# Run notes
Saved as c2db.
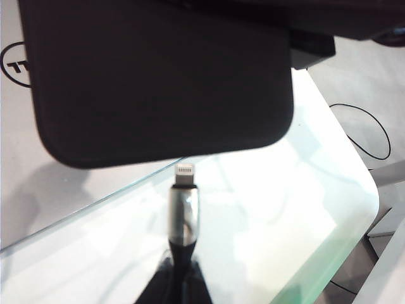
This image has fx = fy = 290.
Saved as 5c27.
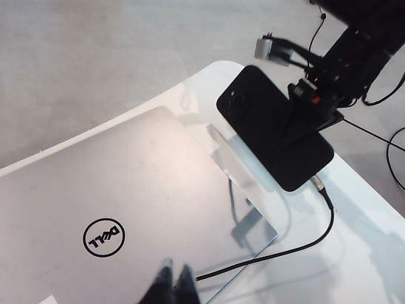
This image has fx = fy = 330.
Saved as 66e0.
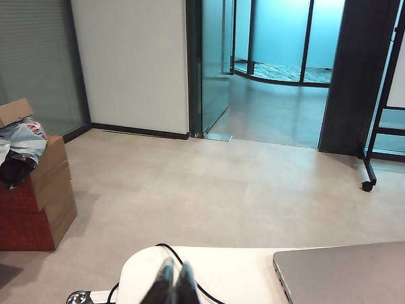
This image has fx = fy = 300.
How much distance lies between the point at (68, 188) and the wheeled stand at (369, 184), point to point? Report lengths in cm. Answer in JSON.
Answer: {"estimate_cm": 171}
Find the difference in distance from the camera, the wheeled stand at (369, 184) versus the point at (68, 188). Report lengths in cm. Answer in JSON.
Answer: {"estimate_cm": 31}
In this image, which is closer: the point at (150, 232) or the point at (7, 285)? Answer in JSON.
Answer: {"estimate": "point at (7, 285)"}
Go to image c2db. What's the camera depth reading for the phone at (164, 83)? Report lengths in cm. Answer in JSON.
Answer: {"estimate_cm": 8}
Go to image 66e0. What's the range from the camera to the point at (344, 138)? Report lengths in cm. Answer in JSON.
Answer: {"estimate_cm": 228}
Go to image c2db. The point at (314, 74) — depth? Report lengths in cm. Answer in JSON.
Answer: {"estimate_cm": 164}
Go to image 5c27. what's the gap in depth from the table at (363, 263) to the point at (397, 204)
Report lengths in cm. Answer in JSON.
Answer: {"estimate_cm": 93}
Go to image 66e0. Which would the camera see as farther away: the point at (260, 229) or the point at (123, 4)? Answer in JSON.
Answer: {"estimate": "point at (123, 4)"}
